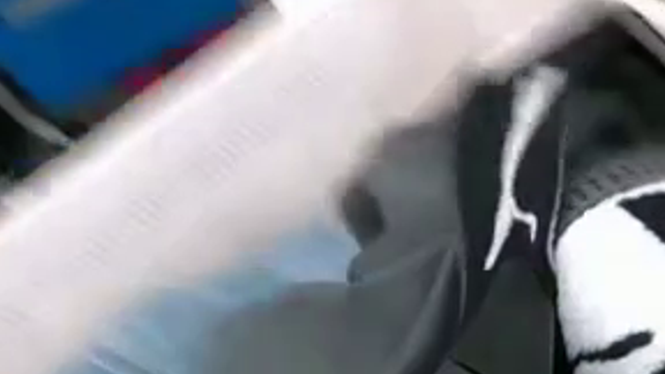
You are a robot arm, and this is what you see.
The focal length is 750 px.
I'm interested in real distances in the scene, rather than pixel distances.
How far do you reckon pixel (504,363) is from pixel (638,167)?
=> Somewhere around 1.9 inches.
What's the z-distance of pixel (81,72) from the camera?
=> Around 72.4 inches.
is pixel (248,10) closer than 160 inches to the camera
=> Yes
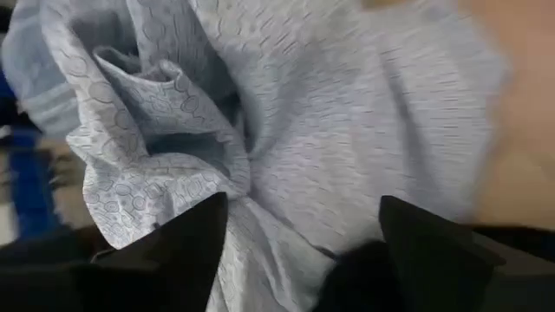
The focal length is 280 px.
How far do you reckon pixel (30,229) is from pixel (386,76)?
=> Somewhere around 136.4 inches.
What's the z-distance of pixel (423,129) from the camera?
=> Around 5.7 inches.
is pixel (150,196) closer than 4.4 inches to the camera
=> No
